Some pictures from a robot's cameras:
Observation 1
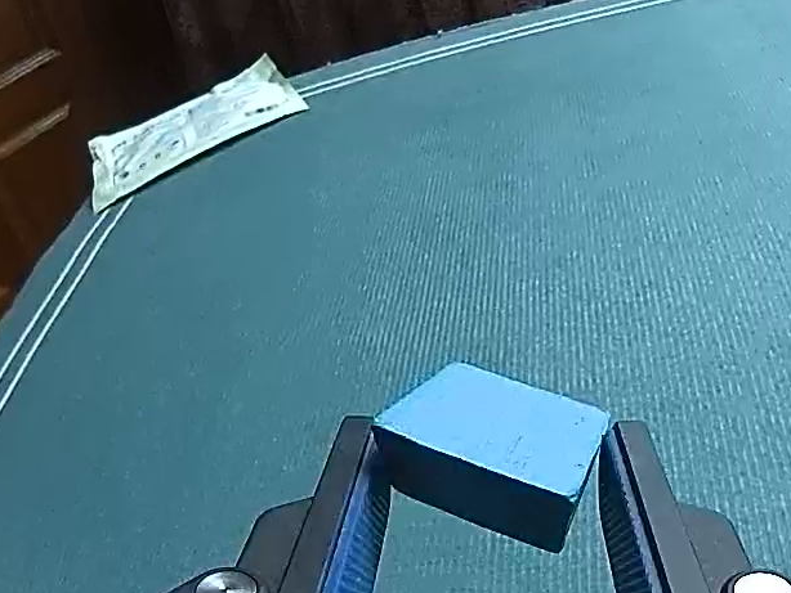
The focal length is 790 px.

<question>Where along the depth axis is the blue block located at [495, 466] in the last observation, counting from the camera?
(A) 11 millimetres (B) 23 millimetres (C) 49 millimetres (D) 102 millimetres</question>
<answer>D</answer>
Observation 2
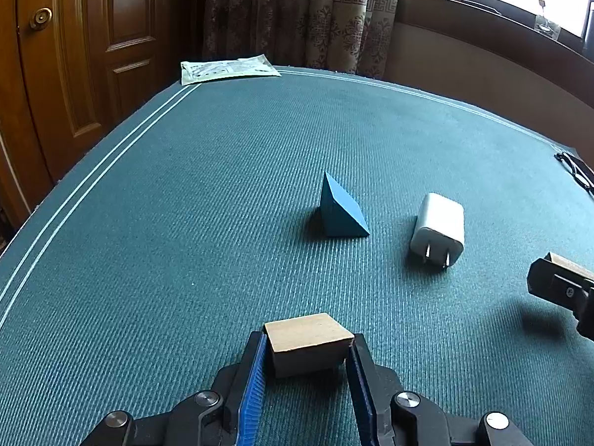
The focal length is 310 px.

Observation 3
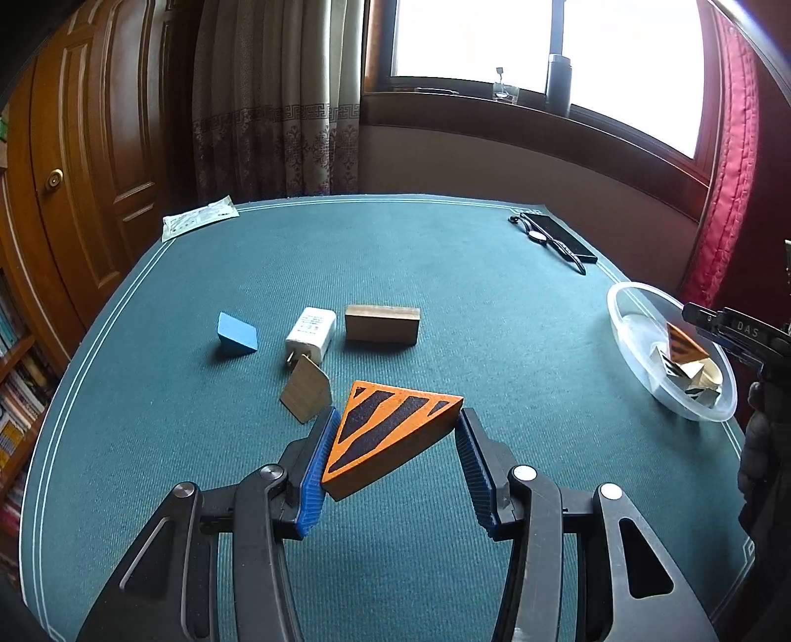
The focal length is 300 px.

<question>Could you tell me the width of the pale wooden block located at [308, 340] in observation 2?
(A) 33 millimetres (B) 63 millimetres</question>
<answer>A</answer>
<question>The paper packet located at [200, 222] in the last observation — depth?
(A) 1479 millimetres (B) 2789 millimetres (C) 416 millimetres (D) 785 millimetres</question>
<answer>C</answer>
